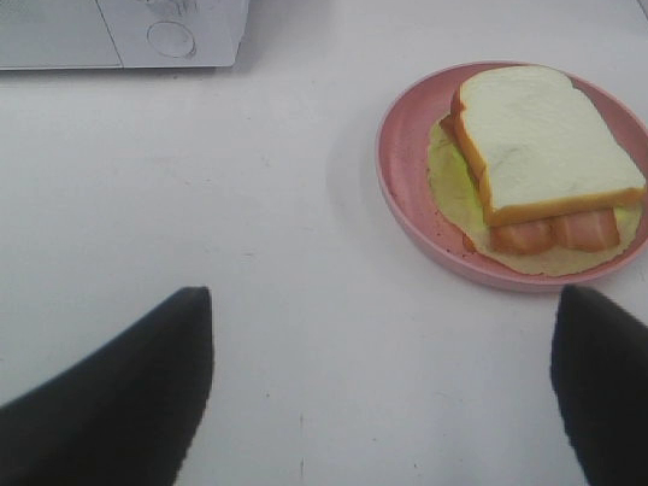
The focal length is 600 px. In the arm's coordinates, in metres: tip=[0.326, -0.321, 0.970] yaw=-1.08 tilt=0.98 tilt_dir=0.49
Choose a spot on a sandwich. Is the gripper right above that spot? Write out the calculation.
Sandwich: at (542, 156)
Going straight down, the gripper lands: below the picture
Offset right in the picture ≈ 0.113 m
Offset up in the picture ≈ 0.200 m
Picture right, in the arm's axes = (cos(yaw), sin(yaw)) = (cos(-1.08), sin(-1.08)) = (0.471, -0.882)
Picture up, in the arm's axes = (-sin(yaw), cos(yaw)) = (0.882, 0.471)
Move = offset right * picture right + offset up * picture up = 0.113 * (0.471, -0.882) + 0.200 * (0.882, 0.471) = (0.230, -0.005) m
New position = tip + move = (0.326, -0.321) + (0.230, -0.005) = (0.556, -0.326) m
Length of the move = sqrt(0.230^2 + (-0.005)^2) = 0.230 m
Lined up (within 0.02 m)? 0.230 >= 0.02, so no
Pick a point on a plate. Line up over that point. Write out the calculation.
Plate: at (402, 165)
Going straight down, the gripper lands: below the picture
Offset right in the picture ≈ 0.021 m
Offset up in the picture ≈ 0.222 m
Picture right, in the arm's axes = (cos(yaw), sin(yaw)) = (cos(-1.08), sin(-1.08)) = (0.471, -0.882)
Picture up, in the arm's axes = (-sin(yaw), cos(yaw)) = (0.882, 0.471)
Move = offset right * picture right + offset up * picture up = 0.021 * (0.471, -0.882) + 0.222 * (0.882, 0.471) = (0.206, 0.086) m
New position = tip + move = (0.326, -0.321) + (0.206, 0.086) = (0.532, -0.235) m
Length of the move = sqrt(0.206^2 + 0.086^2) = 0.223 m
Lined up before moving (within 0.02 m)? 0.223 >= 0.02, so no
